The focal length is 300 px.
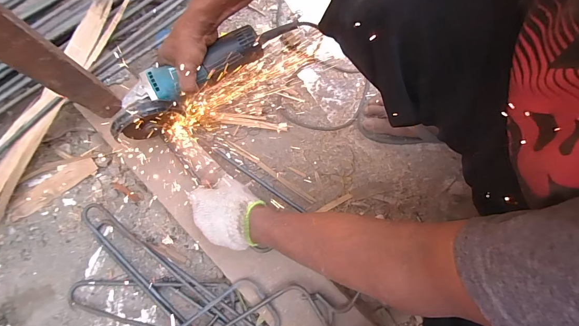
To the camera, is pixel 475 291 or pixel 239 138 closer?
pixel 475 291

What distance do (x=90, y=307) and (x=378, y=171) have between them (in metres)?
0.579

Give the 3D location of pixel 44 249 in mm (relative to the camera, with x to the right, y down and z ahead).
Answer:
(-447, 157, 533)

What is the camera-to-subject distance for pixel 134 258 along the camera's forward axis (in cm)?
53.7

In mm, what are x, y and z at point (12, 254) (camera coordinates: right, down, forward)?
(-504, 166, 532)

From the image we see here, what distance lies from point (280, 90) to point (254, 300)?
39.8cm

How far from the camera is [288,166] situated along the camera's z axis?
0.584 m

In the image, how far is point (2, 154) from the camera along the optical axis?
50.8 centimetres

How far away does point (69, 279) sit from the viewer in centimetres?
52.4

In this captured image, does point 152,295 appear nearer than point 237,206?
No

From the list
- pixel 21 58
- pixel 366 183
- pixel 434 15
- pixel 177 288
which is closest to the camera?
pixel 434 15

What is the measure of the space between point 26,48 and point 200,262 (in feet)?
1.308

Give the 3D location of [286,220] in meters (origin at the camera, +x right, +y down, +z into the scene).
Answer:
(-0.004, 0.071, 0.368)

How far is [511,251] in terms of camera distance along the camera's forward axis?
184 mm

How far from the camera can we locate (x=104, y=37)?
1.792ft

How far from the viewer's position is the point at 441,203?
0.560m

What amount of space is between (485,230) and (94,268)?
608mm

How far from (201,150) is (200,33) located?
7.42 inches

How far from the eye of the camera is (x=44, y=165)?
57.2cm

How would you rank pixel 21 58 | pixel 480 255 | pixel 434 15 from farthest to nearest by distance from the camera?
pixel 21 58
pixel 434 15
pixel 480 255

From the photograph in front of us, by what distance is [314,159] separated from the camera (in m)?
0.584

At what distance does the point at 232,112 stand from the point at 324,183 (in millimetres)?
233

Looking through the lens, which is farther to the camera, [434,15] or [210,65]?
[210,65]
